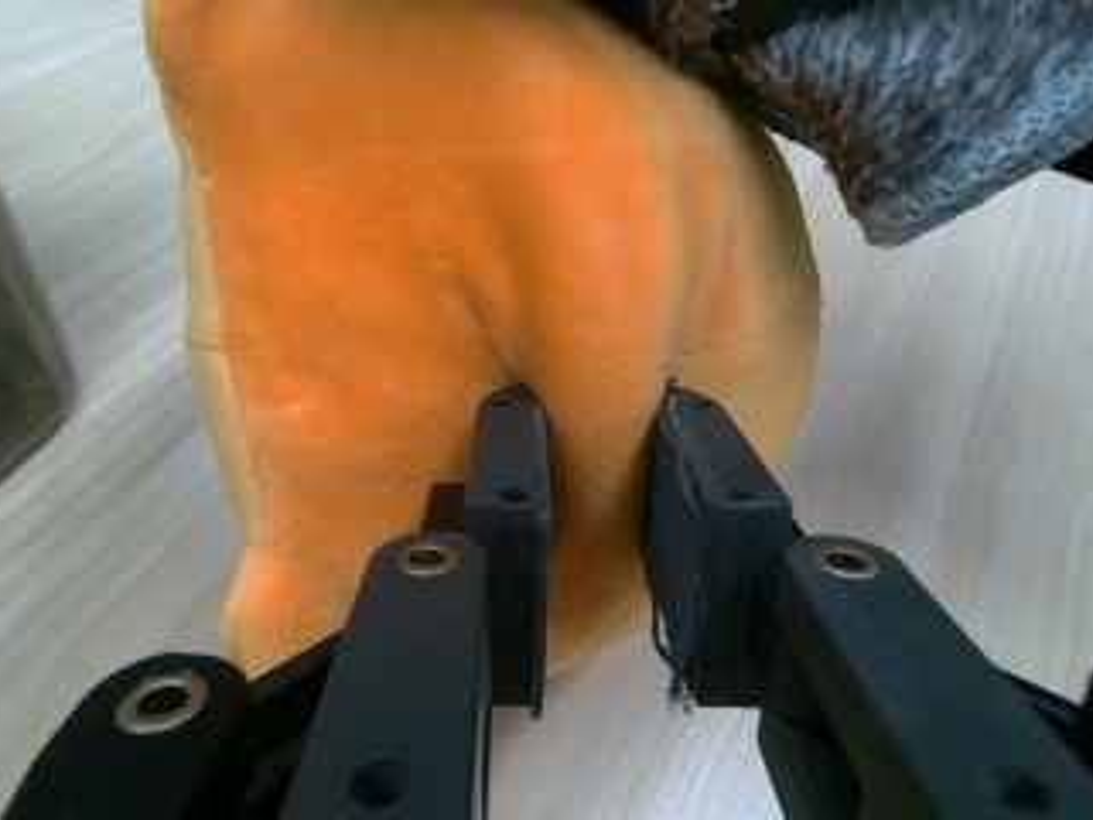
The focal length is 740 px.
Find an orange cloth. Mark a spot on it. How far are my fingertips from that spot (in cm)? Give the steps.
Where the fingertips would meet: pixel (596, 459), depth ≈ 11.4 cm
Orange cloth: pixel (493, 213), depth ≈ 9.4 cm
Forward = object depth - fingertip depth = 9.4 - 11.4 = -2.0 cm
Right of the fingertips ≈ -1.5 cm
Down from the fingertips ≈ -3.2 cm
Distance = sqrt(forward^2 + right^2 + down^2) = sqrt((-2.0)^2 + (-1.5)^2 + (-3.2)^2) = 4.1 cm
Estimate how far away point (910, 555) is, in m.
0.194
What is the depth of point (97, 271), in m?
0.236
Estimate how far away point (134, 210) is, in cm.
25.6
